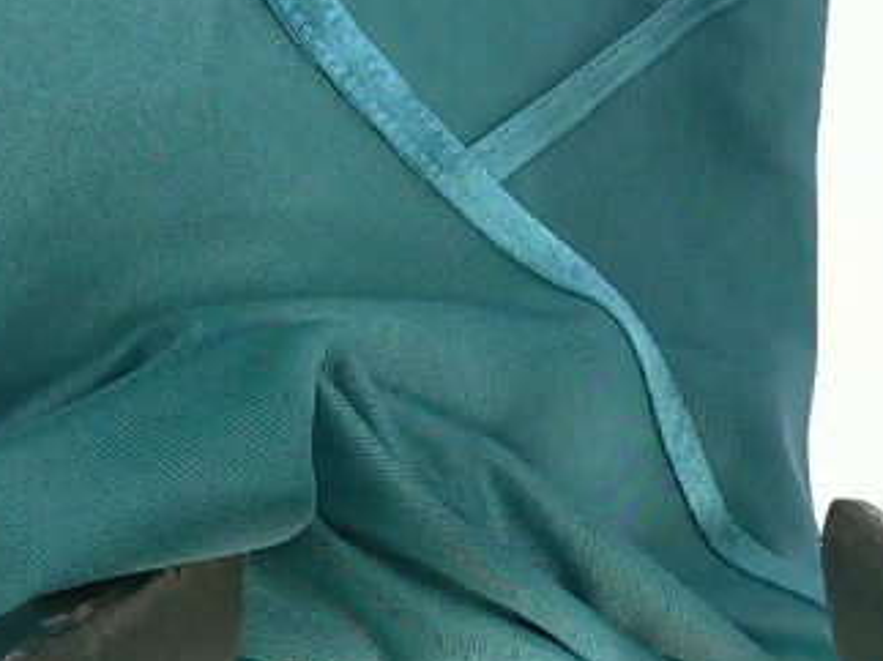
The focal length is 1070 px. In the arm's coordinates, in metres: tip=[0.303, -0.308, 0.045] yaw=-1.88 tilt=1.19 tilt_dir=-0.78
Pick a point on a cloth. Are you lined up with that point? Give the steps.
Cloth: at (291, 135)
Spot straight below the gripper: (401, 526)
Offset right in the picture ~ -0.018 m
Offset up in the picture ~ 0.059 m
Picture right, in the arm's axes = (cos(yaw), sin(yaw)) = (cos(-1.88), sin(-1.88)) = (-0.304, -0.953)
Picture up, in the arm's axes = (-sin(yaw), cos(yaw)) = (0.953, -0.304)
Move = offset right * picture right + offset up * picture up = -0.018 * (-0.304, -0.953) + 0.059 * (0.953, -0.304) = (0.062, -0.001) m
Goal = tip + move = (0.303, -0.308) + (0.062, -0.001) = (0.365, -0.309) m
Length of the move = sqrt(0.062**2 + (-0.001)**2) = 0.062 m
Lined up (within 0.02 m)? 0.062 >= 0.02, so no
